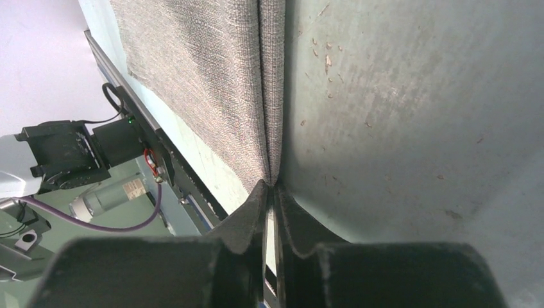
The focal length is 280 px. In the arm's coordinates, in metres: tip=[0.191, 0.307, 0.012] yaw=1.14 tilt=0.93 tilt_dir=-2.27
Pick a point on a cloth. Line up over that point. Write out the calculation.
Cloth: at (203, 46)
Where the gripper would land: (277, 182)
Gap right in the image: about -0.051 m
Gap up in the image: about 0.061 m
Image right, in the arm's axes = (cos(yaw), sin(yaw)) = (cos(1.14), sin(1.14)) = (0.418, 0.909)
Image up, in the arm's axes = (-sin(yaw), cos(yaw)) = (-0.909, 0.418)
Move = gap right * image right + gap up * image up = -0.051 * (0.418, 0.909) + 0.061 * (-0.909, 0.418) = (-0.077, -0.021) m
New position = tip + move = (0.191, 0.307) + (-0.077, -0.021) = (0.114, 0.286) m
Length of the move = sqrt((-0.077)^2 + (-0.021)^2) = 0.080 m
Lined up to begin with (within 0.02 m)? 0.080 >= 0.02, so no
